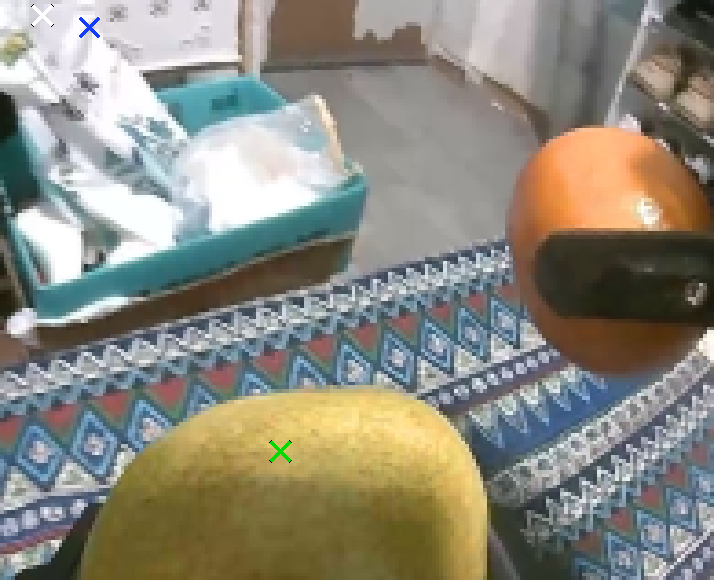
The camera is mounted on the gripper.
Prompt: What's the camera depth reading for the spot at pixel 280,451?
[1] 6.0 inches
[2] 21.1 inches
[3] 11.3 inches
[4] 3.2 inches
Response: [4]

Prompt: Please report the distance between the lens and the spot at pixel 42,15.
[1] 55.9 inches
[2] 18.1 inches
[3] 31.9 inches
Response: [2]

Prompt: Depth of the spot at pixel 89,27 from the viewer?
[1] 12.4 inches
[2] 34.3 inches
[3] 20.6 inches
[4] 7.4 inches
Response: [3]

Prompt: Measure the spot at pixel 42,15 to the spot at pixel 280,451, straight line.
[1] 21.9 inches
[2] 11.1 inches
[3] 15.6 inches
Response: [1]

